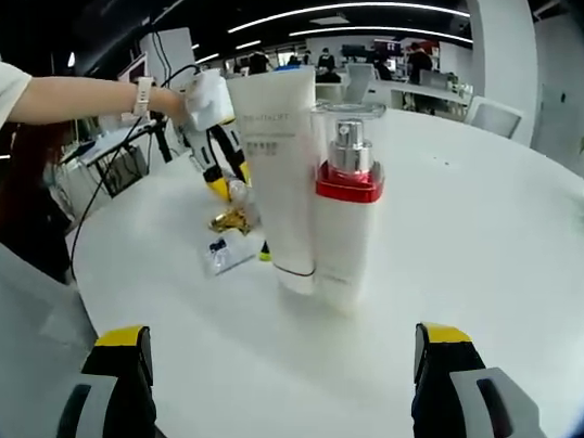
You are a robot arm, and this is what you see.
**Question:** camera to the point at (293, 368) distance pls
**Answer:** roughly 0.155 m

**Question:** I'm wondering how far the tall white tube seen at (280, 174) is from the point at (347, 256).
**Answer:** roughly 0.068 m

**Question:** Find the distance between the point at (371, 355) and the point at (430, 284).
**Answer:** roughly 0.098 m

**Question:** Tell me the distance from the camera to the point at (371, 355).
**Answer:** roughly 0.155 m

**Question:** I need to know which of the point at (347, 256) and the pump bottle seen at (345, 205) is farther from the camera.
**Answer:** the point at (347, 256)

**Question:** From where the camera stands, is the point at (98, 214) or the tall white tube seen at (280, 174) closer?
**Answer:** the tall white tube seen at (280, 174)

**Question:** So how far away from us is the point at (371, 389) in this picture?
**Answer:** roughly 0.131 m

